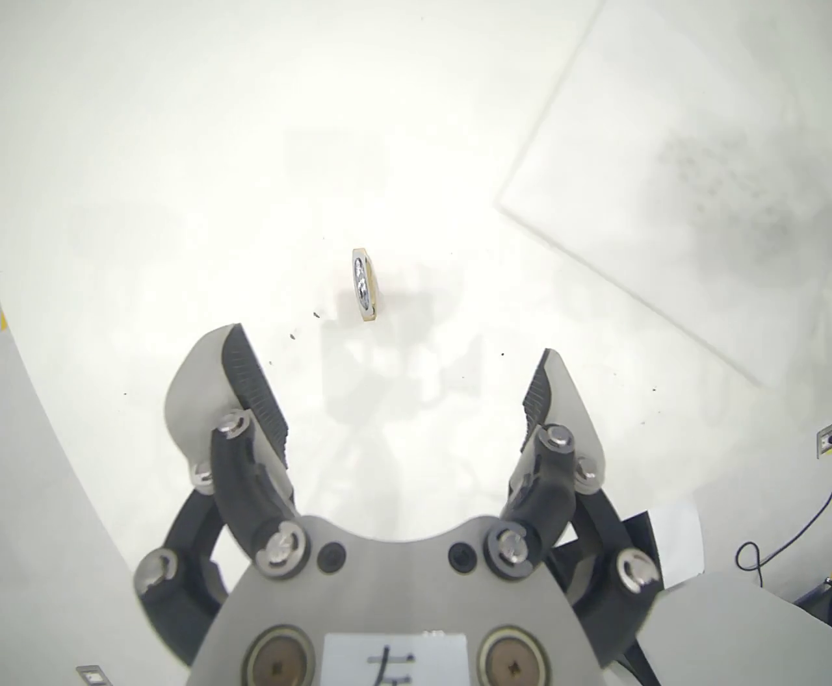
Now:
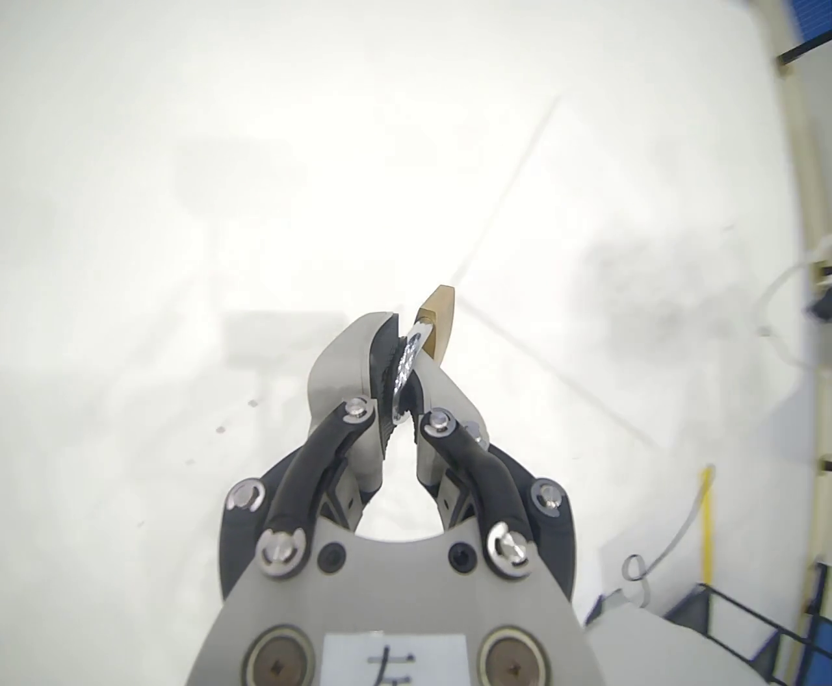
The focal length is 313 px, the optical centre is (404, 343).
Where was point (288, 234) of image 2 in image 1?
[334, 166]
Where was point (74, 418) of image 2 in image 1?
[184, 331]
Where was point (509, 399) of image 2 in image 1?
[567, 319]
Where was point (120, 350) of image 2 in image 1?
[213, 277]
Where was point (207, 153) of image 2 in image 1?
[263, 105]
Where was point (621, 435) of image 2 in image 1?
[714, 367]
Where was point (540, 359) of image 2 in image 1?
[603, 275]
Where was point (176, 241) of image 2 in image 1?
[246, 184]
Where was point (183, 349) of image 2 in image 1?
[258, 274]
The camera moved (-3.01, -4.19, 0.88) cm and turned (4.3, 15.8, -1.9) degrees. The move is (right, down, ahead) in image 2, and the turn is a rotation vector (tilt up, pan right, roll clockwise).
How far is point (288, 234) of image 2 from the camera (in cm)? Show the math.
Same point in image 1: (334, 166)
Lens distortion: small
Without the rotation = (334, 166) rotated by (-4.3, -15.8, 1.9) degrees = (246, 176)
Shift in y = 176 - 234 = -58 px
Pixels from centre = 176 - 343 = -167 px
Depth = (focal length × move down - pixels from centre × move ahead) / shift = (313 × (-4.19) - (-167) × 0.88) / (-58) = (-1311.47 - (-146.96)) / (-58) = -1164.51 / (-58) = 20.1 cm
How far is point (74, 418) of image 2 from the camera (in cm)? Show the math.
Same point in image 1: (184, 331)
Lens distortion: too large to triangulate
Depth ≈ 16.1 cm
